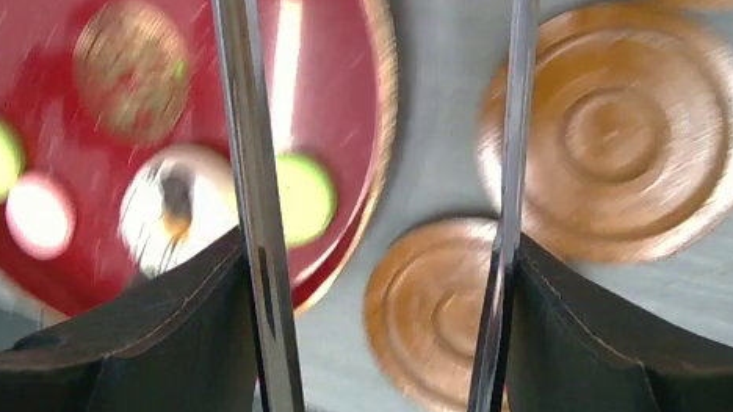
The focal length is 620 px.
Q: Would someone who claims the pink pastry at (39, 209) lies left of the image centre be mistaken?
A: no
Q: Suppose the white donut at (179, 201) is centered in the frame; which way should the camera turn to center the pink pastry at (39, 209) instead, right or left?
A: left
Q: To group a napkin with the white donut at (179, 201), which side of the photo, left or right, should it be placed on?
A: left
